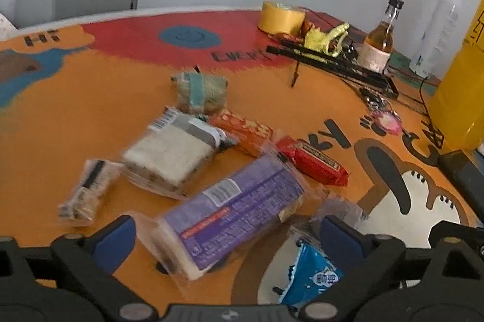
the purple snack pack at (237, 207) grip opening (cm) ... 4.1
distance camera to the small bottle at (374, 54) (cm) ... 47.6
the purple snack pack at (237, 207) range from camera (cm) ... 19.7
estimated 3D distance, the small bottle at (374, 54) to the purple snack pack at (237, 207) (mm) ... 412
